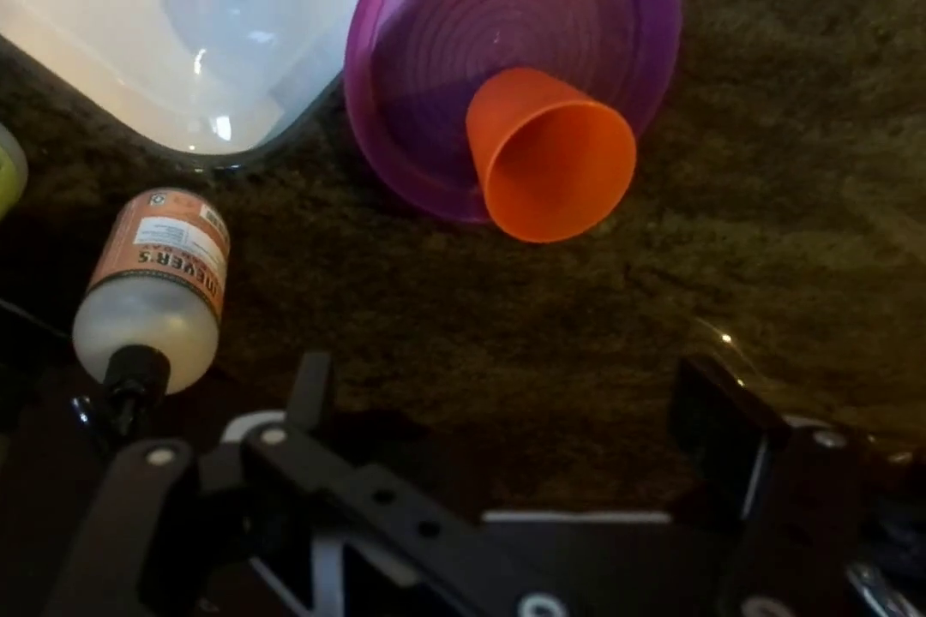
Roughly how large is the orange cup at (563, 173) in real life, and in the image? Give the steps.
Physical size ~ 9.4 cm
Endpoints: (466, 120), (617, 202)
Size in pixels = sqrt((617 - 466)**2 + (202 - 120)**2) = 172 px
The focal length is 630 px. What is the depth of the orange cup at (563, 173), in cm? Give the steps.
Depth = focal length * physical size / size in pixels = 630 * 9.4 / 172 = 34.4 cm
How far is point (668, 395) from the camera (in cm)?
56.4
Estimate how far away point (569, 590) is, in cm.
7.2
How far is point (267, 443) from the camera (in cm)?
11.2
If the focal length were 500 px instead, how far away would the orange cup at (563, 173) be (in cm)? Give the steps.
Depth = focal length * physical size / size in pixels = 500 * 9.4 / 172 = 27.3 cm
